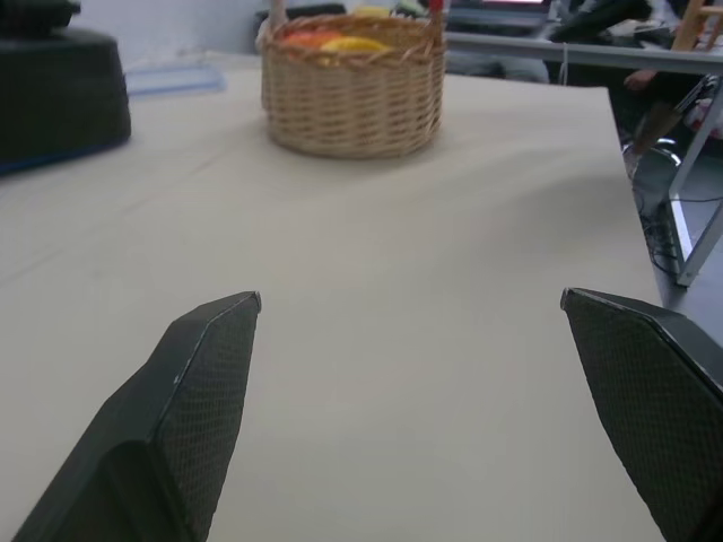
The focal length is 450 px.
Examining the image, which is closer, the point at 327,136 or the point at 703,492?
the point at 703,492

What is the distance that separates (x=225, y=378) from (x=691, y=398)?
7.3 cm

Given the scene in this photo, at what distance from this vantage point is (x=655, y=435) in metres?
0.070

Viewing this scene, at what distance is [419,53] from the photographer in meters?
0.409

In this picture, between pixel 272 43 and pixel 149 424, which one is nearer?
pixel 149 424

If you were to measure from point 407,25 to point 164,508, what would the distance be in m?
0.581

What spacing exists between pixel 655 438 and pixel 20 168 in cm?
53.3

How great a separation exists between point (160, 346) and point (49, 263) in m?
0.295

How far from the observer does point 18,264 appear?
11.82 inches

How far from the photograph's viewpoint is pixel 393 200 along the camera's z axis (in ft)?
1.287

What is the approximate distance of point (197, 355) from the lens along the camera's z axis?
0.068m

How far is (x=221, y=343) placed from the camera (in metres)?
0.079

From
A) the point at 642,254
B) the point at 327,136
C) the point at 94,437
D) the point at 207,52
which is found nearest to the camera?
the point at 94,437

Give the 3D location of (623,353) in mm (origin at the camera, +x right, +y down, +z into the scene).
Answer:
(47, 14, 80)

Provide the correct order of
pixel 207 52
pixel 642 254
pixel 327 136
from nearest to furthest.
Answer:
pixel 642 254
pixel 327 136
pixel 207 52

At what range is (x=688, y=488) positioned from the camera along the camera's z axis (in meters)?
0.063

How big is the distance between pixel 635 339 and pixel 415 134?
15.82 inches

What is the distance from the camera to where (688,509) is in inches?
2.49

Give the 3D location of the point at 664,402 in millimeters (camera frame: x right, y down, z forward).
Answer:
(47, 20, 68)

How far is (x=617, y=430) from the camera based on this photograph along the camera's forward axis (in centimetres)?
8.1

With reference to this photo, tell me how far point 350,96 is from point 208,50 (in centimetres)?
61.8

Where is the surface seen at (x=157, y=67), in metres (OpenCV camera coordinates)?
(-0.358, -0.365, 0.778)

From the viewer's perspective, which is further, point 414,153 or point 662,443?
point 414,153
